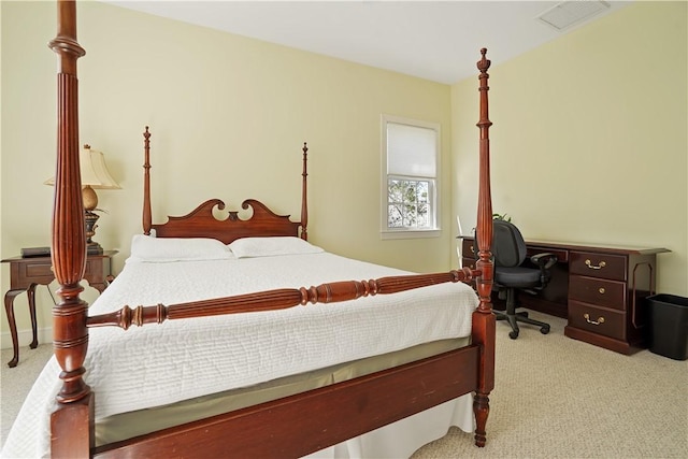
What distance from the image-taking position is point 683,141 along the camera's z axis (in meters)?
2.47

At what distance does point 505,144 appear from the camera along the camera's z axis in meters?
3.75

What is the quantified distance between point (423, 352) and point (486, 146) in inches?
35.9

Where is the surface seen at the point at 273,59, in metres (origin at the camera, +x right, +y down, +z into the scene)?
(-0.69, -1.68, 3.30)

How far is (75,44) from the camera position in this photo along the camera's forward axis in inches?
28.8

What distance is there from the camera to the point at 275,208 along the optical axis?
10.9ft

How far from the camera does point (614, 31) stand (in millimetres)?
2832

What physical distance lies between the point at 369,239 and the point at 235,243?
157cm

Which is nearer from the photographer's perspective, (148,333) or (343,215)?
(148,333)

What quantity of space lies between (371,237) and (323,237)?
0.61m

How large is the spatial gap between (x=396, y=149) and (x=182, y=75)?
2.34m

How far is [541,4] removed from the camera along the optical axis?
2.71 metres

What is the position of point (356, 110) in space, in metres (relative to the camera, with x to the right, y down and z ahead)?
(0.14, -1.33, 3.72)

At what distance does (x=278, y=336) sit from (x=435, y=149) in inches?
150

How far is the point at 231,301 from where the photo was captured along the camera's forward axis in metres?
0.87

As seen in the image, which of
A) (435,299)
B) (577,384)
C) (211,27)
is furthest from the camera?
(211,27)

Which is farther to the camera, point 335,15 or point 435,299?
point 335,15

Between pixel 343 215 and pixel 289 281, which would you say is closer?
pixel 289 281

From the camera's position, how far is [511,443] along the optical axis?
1.46 m

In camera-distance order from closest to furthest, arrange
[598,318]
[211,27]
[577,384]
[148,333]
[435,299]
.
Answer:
[148,333], [435,299], [577,384], [598,318], [211,27]

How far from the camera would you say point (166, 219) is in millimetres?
2914

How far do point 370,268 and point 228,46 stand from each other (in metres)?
2.53

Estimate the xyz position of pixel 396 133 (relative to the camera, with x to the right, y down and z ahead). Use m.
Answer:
(0.62, -1.15, 4.01)
